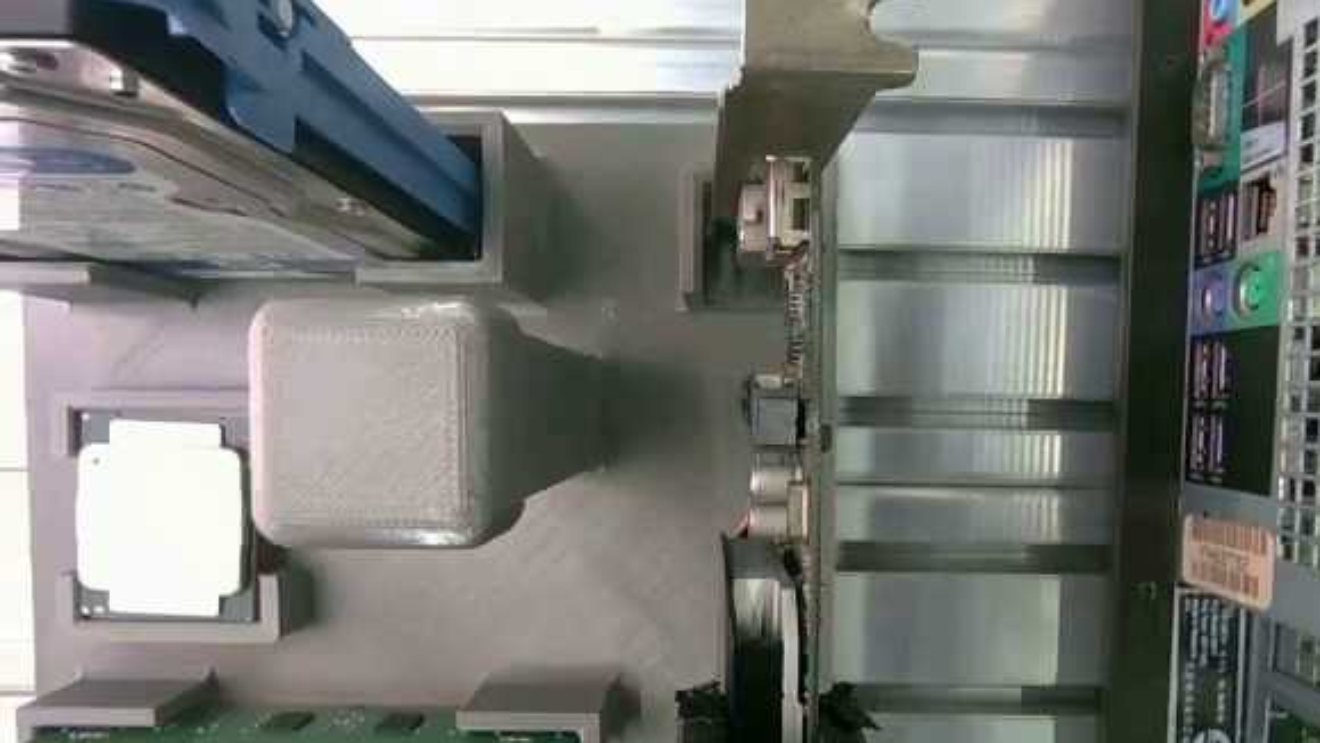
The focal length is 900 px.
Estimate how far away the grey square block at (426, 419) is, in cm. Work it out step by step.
Real size ≈ 2.9 cm
Endpoints: (426, 295), (426, 548)
Size in pixels = 548 − 295 = 253 px
Depth = focal length × real size / size in pixels = 900 × 2.9 / 253 = 10.3 cm
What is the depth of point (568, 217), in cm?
23.8
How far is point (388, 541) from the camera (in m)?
0.102
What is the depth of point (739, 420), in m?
0.241
